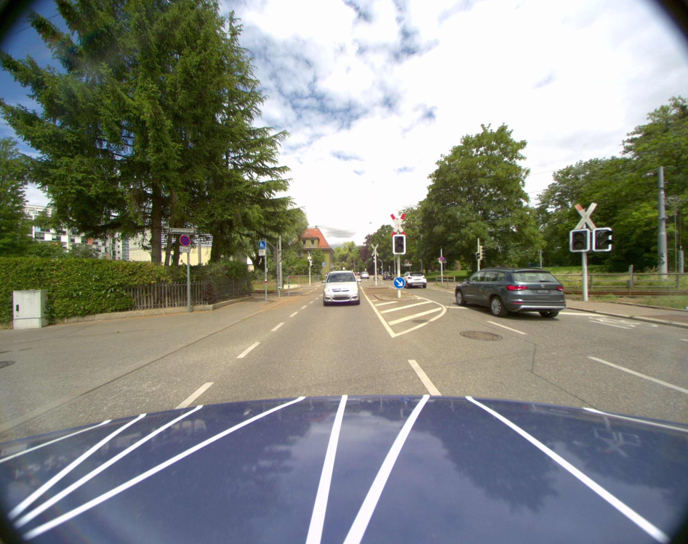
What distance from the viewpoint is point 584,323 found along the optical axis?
7.38 m

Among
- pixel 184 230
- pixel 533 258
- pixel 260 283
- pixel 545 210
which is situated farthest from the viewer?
pixel 545 210

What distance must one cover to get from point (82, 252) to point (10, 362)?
3029 inches

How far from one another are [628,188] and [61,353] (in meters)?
37.8

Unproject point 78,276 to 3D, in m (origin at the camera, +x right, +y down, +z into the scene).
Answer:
(-8.87, 0.06, 8.03)

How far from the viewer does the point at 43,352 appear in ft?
18.6

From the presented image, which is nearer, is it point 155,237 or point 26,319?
point 26,319

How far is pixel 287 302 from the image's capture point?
540 inches

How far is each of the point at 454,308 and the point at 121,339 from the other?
1123 centimetres

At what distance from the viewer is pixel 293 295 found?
18.5m

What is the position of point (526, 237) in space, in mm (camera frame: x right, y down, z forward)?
(19618, -3985, 26173)

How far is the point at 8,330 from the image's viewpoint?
7.51 m

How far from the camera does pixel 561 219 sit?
49275mm

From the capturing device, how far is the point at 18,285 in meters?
7.49

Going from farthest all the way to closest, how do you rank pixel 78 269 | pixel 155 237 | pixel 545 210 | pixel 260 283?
pixel 545 210 → pixel 260 283 → pixel 155 237 → pixel 78 269

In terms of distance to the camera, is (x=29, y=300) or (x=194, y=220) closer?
(x=29, y=300)

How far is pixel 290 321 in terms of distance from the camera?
26.6 ft

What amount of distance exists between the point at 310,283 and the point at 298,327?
86.3ft

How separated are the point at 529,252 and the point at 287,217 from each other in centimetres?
2539

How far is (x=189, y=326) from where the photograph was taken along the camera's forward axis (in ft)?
25.3

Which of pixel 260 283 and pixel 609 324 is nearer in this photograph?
pixel 609 324

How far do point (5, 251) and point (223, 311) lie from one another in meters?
39.6

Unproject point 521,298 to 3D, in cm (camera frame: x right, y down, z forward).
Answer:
(486, 67, 666)
